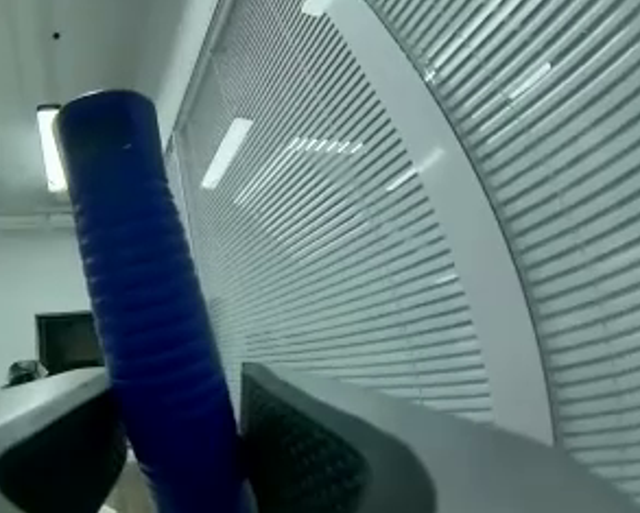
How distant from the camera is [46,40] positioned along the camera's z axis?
1784mm

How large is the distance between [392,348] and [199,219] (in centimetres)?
116.4

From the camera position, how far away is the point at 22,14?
1.417 meters

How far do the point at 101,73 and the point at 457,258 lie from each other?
3455 millimetres

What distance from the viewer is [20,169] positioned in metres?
2.818

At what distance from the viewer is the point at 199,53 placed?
128.8 centimetres

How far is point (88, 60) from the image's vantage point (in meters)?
2.215

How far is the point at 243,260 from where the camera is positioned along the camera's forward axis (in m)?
1.224

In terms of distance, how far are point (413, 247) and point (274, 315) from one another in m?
0.578

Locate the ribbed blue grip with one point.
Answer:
(140, 302)

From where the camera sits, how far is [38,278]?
3.124m

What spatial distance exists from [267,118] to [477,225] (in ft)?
2.372

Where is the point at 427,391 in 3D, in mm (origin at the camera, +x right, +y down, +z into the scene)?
(208, 249, 646)

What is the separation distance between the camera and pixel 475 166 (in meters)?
0.528

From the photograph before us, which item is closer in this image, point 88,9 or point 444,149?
point 444,149

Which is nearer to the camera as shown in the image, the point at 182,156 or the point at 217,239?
the point at 217,239

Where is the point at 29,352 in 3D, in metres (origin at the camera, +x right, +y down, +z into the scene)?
(-3.311, 1.351, 2.910)
